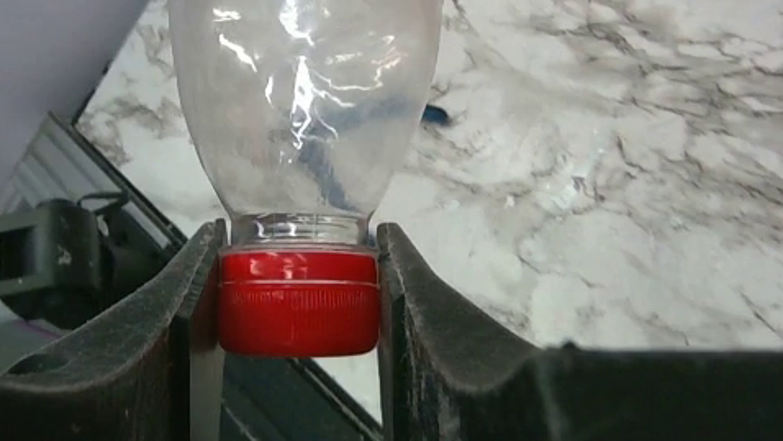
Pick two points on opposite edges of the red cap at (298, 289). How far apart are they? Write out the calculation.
Actual size ≈ 1.9 cm
Edge pixels: (298, 251), (298, 356)
Size in pixels = 356 - 251 = 105 px
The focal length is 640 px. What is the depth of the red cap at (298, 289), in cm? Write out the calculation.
Distance from the camera = focal length * actual size / size in pixels = 640 * 1.9 / 105 = 11.6 cm
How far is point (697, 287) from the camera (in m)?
0.361
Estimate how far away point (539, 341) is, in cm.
39.8
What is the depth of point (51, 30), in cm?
71.4
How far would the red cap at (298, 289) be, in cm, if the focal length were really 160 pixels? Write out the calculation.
Distance from the camera = focal length * actual size / size in pixels = 160 * 1.9 / 105 = 2.9 cm
